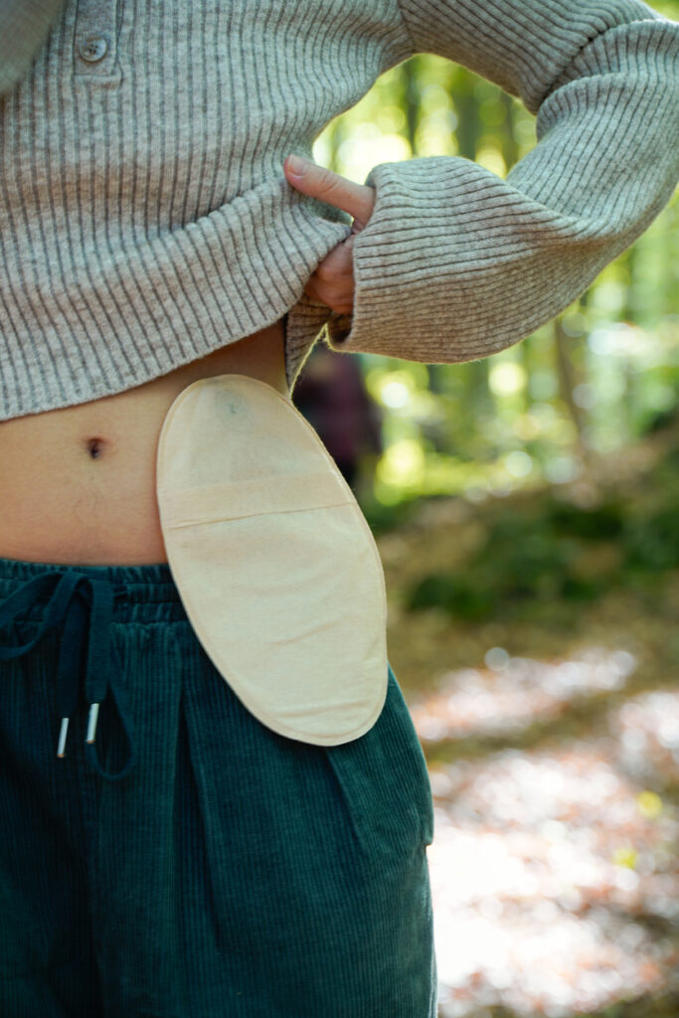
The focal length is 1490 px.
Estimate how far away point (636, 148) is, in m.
0.889
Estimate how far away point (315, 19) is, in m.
0.892
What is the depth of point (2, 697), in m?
0.848
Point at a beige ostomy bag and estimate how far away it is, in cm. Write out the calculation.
Location: (272, 561)
Endpoints: (206, 378), (343, 741)
Size in pixels = √((343 − 206)² + (741 − 378)²) = 388 px
True size ≈ 22.5 cm
Distance from the camera = focal length × true size / size in pixels = 1490 × 22.5 / 388 = 86.4 cm
